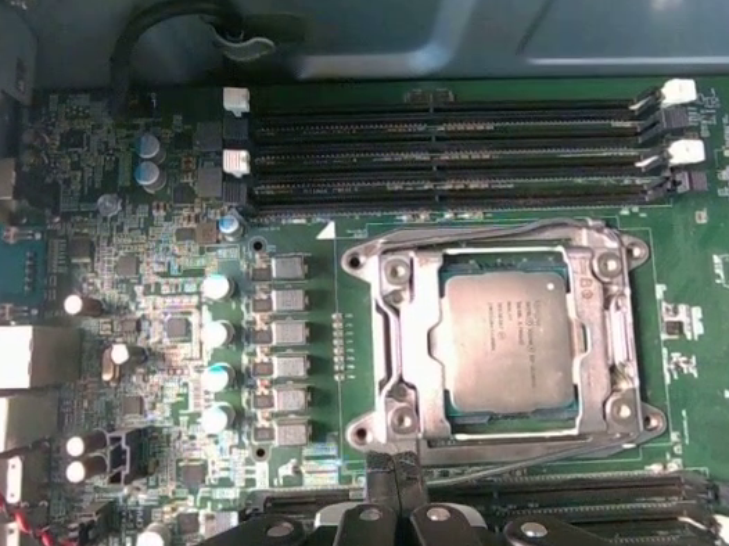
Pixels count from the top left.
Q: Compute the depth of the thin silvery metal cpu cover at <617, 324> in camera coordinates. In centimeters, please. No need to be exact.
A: Estimated at 18 cm.
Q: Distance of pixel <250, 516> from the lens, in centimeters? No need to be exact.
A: Looks like 17 cm.
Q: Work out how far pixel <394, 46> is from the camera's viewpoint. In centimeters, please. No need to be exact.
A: 18 cm, roughly.
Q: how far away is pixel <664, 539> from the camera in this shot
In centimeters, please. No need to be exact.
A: 17 cm from the camera.
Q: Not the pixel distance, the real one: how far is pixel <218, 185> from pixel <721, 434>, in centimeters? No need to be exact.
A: About 18 cm, straight-line.
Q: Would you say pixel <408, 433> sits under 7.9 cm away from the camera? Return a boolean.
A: False
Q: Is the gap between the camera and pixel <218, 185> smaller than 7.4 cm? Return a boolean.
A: False
